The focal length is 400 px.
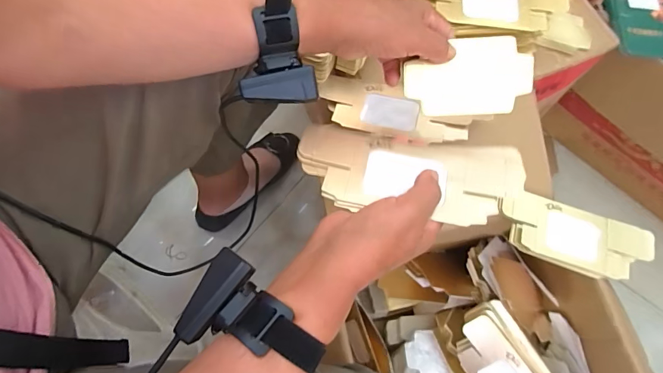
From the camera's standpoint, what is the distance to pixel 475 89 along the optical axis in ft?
1.393

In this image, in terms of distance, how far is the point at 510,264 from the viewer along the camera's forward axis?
0.612m

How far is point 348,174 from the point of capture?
361mm

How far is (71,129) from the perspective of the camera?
368 mm

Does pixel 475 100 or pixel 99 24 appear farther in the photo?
pixel 475 100

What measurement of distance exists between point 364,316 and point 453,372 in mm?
156

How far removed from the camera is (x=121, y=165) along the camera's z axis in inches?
15.70

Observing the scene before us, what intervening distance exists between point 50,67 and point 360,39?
0.793 ft

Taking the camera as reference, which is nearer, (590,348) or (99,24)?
(99,24)

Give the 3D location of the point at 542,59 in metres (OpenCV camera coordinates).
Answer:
(0.308, -0.184, 0.584)

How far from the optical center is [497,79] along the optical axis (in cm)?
42.1

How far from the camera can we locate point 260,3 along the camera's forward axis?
1.095ft

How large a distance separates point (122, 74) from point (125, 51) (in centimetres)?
2.6

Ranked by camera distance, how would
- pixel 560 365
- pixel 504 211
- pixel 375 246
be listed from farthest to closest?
pixel 560 365 → pixel 504 211 → pixel 375 246

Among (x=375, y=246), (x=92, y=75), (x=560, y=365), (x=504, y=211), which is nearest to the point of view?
(x=375, y=246)

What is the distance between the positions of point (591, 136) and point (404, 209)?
692 mm

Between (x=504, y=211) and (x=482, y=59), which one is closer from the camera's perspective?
(x=482, y=59)

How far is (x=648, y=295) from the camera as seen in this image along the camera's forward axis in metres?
0.764

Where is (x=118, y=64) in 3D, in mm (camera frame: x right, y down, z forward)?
(-163, -93, 312)

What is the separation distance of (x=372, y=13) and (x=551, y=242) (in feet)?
1.222

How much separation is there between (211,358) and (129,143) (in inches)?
9.37

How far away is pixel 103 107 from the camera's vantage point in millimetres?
369

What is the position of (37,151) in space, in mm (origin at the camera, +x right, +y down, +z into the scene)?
(-263, -31, 364)
